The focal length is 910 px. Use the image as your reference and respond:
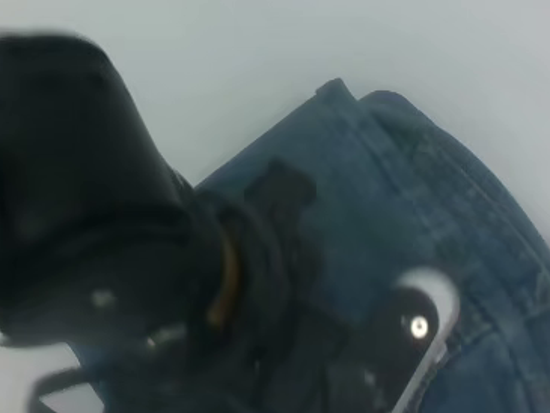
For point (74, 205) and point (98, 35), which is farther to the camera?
point (98, 35)

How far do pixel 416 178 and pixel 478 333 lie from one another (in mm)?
85

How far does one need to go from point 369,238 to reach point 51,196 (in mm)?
263

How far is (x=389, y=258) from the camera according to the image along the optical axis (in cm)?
45.9

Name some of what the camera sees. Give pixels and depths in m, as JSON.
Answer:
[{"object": "pants", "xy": [491, 267], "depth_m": 0.463}]

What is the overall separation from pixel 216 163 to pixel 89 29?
0.421ft

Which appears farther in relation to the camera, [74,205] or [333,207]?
[333,207]

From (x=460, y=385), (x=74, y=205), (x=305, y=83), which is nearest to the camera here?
(x=74, y=205)

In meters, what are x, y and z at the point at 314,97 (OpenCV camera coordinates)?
(0.022, -0.062, 0.522)

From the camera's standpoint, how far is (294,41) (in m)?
0.561

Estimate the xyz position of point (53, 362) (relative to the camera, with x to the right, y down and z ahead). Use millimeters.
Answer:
(-120, 85, 495)

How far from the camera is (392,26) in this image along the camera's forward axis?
561mm

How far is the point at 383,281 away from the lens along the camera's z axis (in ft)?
1.493

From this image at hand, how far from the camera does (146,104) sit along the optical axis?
1.799 feet

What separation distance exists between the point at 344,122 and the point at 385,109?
29 millimetres

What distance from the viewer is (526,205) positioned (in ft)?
1.674

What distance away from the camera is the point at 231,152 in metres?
0.533

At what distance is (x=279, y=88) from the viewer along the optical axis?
549 millimetres
